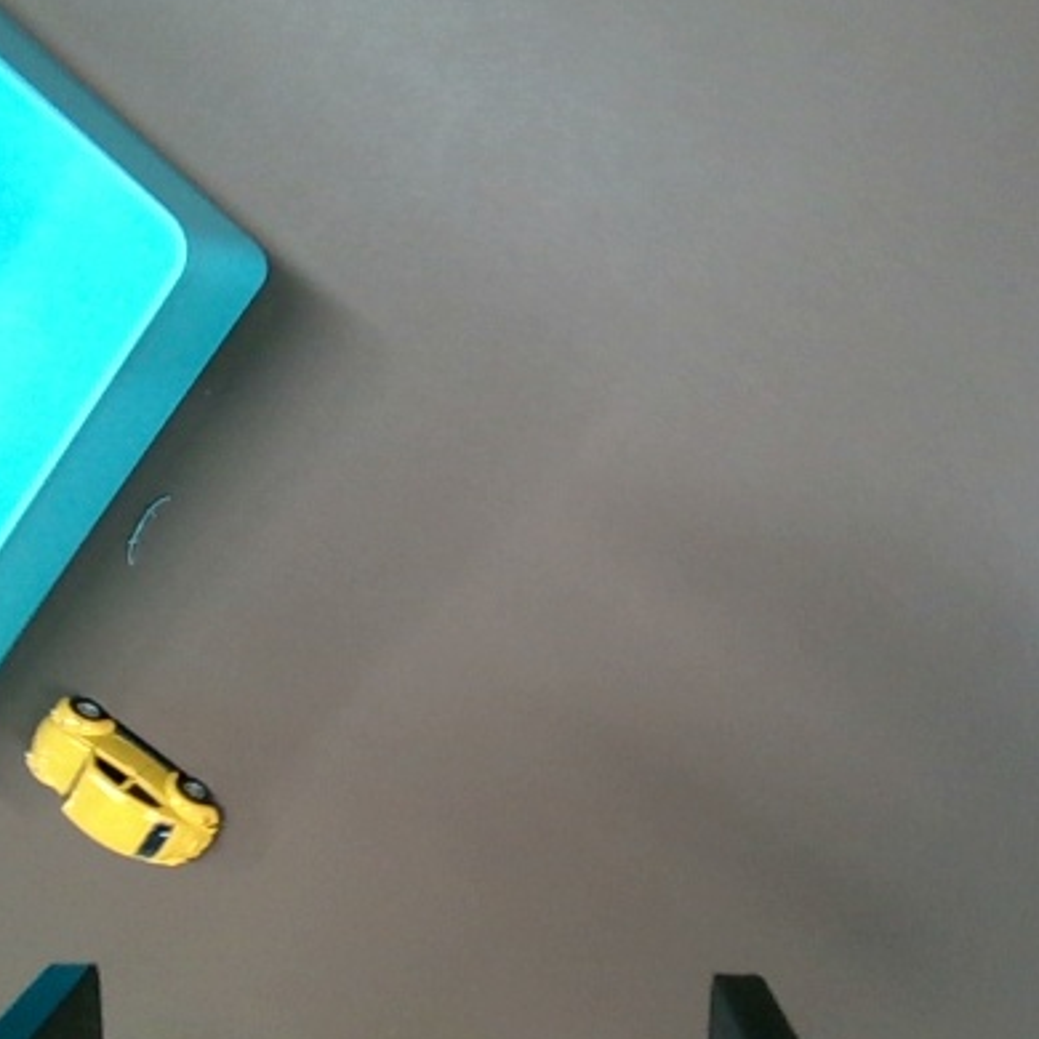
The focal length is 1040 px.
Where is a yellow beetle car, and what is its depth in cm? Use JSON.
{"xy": [129, 800], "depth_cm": 51.3}
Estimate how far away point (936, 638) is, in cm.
44.3
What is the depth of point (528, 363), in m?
0.446
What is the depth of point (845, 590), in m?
0.445
